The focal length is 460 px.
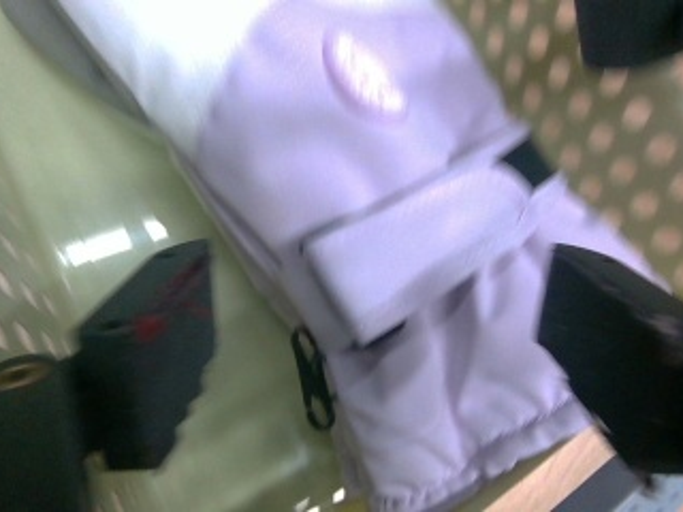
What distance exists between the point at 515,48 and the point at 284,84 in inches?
4.91

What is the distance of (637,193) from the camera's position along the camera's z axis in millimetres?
169

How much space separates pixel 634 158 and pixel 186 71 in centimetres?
15.3

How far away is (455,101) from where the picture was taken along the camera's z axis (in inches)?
5.30

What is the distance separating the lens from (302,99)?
0.353 ft

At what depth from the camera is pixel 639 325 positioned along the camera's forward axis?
0.220ft

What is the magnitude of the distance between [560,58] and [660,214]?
6.8 centimetres

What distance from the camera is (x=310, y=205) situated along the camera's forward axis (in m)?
0.111

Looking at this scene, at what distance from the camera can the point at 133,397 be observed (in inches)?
2.41

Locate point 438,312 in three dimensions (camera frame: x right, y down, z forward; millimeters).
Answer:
(26, 15, 126)

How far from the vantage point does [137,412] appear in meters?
0.062

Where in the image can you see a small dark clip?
(310, 378)

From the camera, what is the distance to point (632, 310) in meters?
0.069

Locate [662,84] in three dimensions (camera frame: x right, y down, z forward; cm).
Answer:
(10.0, -5.4, 14.5)

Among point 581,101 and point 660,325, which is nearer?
point 660,325

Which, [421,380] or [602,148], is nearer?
[421,380]

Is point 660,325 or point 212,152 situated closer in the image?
point 660,325

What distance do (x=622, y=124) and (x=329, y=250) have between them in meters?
0.133
